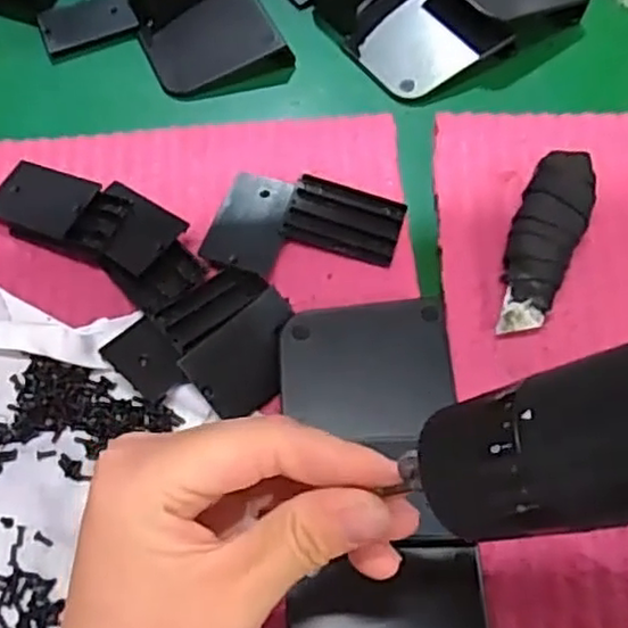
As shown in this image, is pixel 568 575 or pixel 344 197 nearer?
pixel 568 575

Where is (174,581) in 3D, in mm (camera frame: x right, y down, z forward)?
(-38, 73, 206)

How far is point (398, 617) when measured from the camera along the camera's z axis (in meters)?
0.281

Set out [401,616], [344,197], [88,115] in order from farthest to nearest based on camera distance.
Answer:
[88,115]
[344,197]
[401,616]

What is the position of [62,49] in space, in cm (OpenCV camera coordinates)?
(-14.8, -15.6, 42.9)

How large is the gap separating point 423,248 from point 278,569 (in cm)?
19.7

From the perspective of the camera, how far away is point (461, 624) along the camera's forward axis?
0.279 meters

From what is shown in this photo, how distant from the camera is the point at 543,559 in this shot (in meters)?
0.305

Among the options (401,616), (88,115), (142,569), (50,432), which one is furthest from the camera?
(88,115)

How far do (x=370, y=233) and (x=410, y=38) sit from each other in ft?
0.440

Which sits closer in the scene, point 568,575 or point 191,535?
point 191,535

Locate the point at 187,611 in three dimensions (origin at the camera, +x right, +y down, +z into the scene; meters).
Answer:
(-0.035, 0.081, 0.206)

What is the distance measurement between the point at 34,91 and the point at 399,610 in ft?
1.091

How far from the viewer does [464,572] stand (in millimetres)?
287

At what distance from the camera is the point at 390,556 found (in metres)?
0.235

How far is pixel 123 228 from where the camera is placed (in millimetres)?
354

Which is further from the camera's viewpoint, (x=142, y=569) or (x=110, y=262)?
(x=110, y=262)

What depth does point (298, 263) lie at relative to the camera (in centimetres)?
35.8

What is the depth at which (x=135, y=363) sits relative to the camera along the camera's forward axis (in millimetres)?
325

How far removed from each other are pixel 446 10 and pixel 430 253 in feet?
0.478

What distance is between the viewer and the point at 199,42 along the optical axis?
0.426 meters

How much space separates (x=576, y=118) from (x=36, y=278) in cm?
28.6
